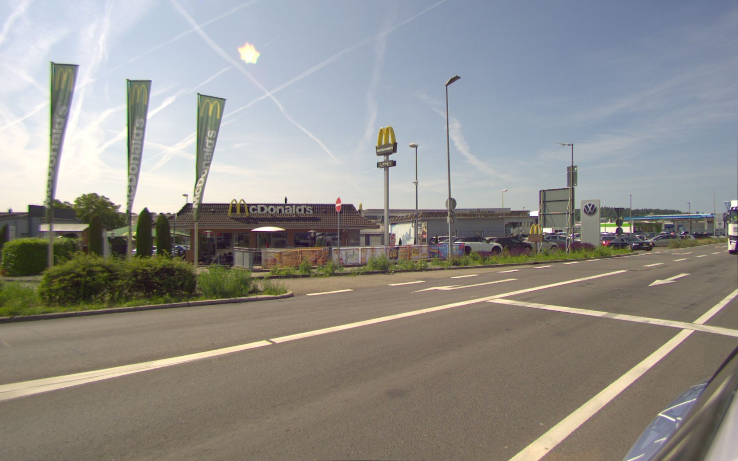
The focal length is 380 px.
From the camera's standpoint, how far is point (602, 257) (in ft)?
74.4

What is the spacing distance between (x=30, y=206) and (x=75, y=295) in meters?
16.8

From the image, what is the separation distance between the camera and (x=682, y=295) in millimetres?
8809

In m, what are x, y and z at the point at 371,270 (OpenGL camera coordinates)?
(0.32, -1.78, -15.81)

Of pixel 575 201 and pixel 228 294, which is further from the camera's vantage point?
pixel 575 201

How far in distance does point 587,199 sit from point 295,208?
22458 mm

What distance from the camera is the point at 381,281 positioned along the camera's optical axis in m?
12.6

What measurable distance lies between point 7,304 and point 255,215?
2140cm

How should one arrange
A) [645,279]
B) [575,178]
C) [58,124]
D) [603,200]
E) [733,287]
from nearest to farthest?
[733,287] → [645,279] → [58,124] → [575,178] → [603,200]

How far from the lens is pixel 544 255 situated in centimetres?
2122

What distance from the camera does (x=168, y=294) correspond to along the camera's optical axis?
8938 mm

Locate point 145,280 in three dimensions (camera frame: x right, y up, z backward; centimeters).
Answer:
(-494, -118, -862)

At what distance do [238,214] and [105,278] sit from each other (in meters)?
20.2

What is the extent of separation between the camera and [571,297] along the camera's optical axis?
868 cm

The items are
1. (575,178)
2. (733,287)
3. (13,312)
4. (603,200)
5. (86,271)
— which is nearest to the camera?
(13,312)

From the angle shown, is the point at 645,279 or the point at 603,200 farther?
the point at 603,200

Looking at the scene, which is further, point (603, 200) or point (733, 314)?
point (603, 200)

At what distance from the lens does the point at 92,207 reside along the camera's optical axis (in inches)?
3112

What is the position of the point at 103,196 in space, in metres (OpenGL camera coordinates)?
(-54.11, 6.02, -79.13)

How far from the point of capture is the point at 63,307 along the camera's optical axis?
7776 millimetres

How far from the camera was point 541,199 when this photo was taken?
2549 centimetres

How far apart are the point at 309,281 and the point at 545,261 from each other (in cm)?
1279

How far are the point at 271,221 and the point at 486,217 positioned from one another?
81.6ft
